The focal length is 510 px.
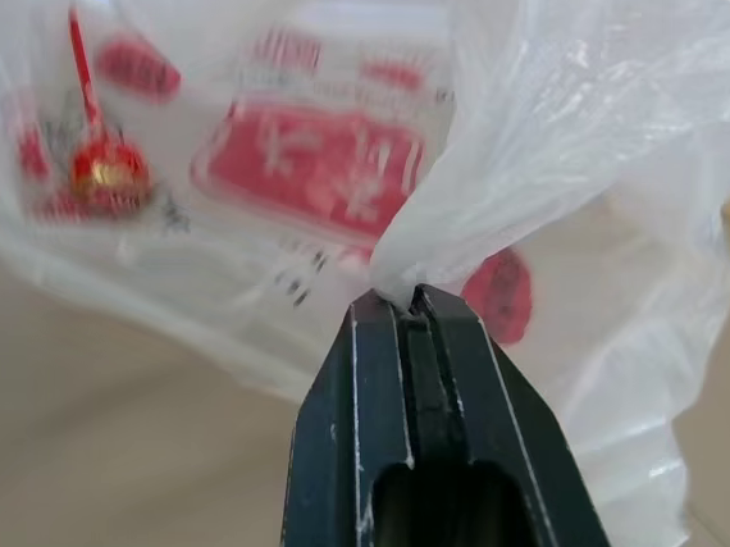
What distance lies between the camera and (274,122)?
188 mm

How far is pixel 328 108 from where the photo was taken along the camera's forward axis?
0.19 metres

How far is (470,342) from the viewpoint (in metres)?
0.07

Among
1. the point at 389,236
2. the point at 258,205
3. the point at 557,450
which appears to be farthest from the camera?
the point at 258,205

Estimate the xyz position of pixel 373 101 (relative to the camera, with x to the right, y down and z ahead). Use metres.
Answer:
(0.003, -0.066, 0.193)

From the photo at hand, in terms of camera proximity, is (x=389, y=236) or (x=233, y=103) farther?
(x=233, y=103)

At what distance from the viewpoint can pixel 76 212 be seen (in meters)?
0.16

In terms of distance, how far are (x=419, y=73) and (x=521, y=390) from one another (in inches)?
6.24

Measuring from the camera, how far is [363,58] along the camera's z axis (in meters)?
0.20

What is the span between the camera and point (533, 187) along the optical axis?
0.11m

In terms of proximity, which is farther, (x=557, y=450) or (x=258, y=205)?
(x=258, y=205)

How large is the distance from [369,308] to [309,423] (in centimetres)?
2.4

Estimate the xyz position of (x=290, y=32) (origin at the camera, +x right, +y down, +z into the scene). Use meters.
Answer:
(-0.032, -0.102, 0.210)

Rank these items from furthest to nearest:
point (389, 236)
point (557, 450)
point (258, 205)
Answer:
point (258, 205), point (389, 236), point (557, 450)

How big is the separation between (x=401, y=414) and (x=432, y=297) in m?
0.03

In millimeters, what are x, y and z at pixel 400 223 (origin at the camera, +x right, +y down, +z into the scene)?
(6, -9, 93)

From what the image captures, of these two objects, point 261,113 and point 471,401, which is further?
point 261,113

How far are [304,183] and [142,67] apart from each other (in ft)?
0.26

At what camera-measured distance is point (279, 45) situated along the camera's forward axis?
0.677 feet

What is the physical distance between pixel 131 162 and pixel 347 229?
0.255 ft

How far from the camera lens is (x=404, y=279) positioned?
0.291 ft

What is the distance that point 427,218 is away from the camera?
0.308ft
